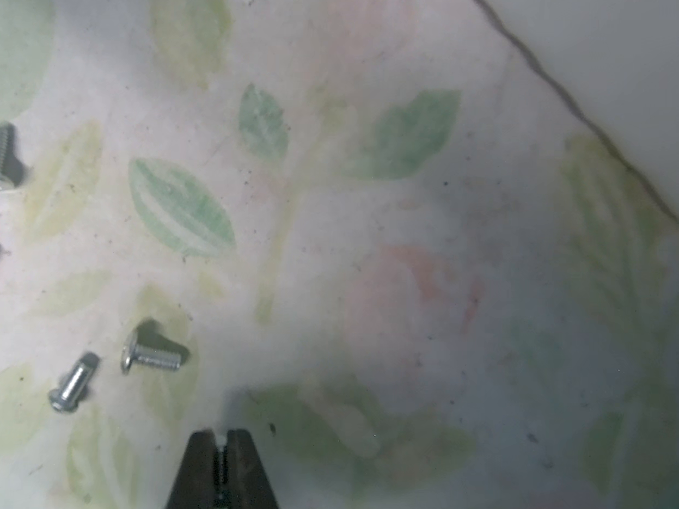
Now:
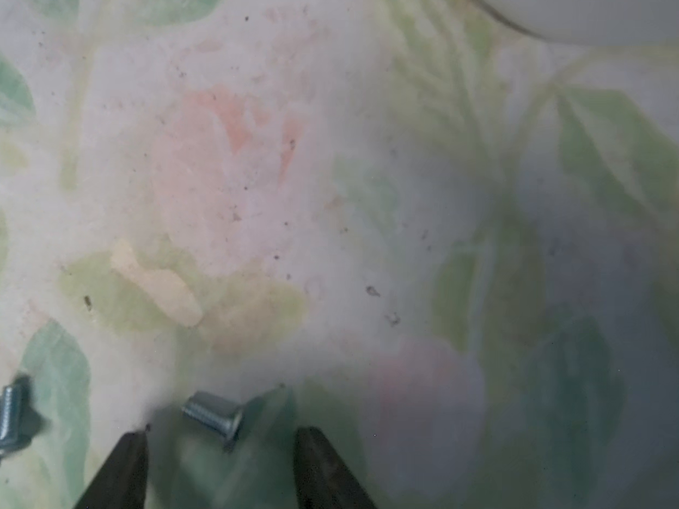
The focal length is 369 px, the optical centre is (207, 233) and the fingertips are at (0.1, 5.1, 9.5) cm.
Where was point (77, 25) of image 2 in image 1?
[284, 168]
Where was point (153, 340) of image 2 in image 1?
[331, 468]
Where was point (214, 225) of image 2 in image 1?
[398, 368]
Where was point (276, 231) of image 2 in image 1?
[453, 378]
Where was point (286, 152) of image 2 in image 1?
[470, 309]
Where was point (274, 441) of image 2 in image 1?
out of view
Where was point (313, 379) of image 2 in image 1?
out of view
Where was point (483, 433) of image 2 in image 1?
out of view
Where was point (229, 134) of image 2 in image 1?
[419, 288]
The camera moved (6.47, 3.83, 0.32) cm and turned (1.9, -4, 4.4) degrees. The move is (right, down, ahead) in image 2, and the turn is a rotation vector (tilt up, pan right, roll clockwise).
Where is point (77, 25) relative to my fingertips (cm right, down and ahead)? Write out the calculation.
Same point in image 1: (284, 168)
Lens distortion: small
Corrected for the turn = (284, 168) rotated by (-1.9, 4, -4.4) degrees = (306, 173)
Shift in x = 306 - 77 = 229 px
Pixels from centre = 306 - 207 = 99 px
Depth = (focal length · move right - pixels from centre · move ahead) / shift = (369 · 6.47 - 99 · 0.32) / 229 = (2387.43 - 31.68) / 229 = 2355.75 / 229 = 10.3 cm
Right of the camera ≈ -3.7 cm
Down from the camera ≈ -5.4 cm
Offset = (right, down, depth) - fingertips = (-3.7, -5.4, 10.3) - (0.1, 5.1, 9.5) = (-3.8, -10.5, 0.8) cm
Would the fingertips close on that exact spot? no
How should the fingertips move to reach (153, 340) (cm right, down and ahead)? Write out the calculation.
Same point in image 1: (331, 468)
Lens distortion: small
Corrected for the turn = (331, 468) rotated by (-1.9, 4, -4.4) degrees = (383, 481)
Shift in x = 383 - 153 = 230 px
Pixels from centre = 383 - 207 = 176 px
Depth = (focal length · move right - pixels from centre · move ahead) / shift = (369 · 6.47 - 176 · 0.32) / 230 = (2387.43 - 56.32) / 230 = 2331.11 / 230 = 10.1 cm
Right of the camera ≈ -1.5 cm
Down from the camera ≈ 2.7 cm
Offset = (right, down, depth) - fingertips = (-1.5, 2.7, 10.1) - (0.1, 5.1, 9.5) = (-1.6, -2.4, 0.6) cm
Would the fingertips close on that exact spot? no
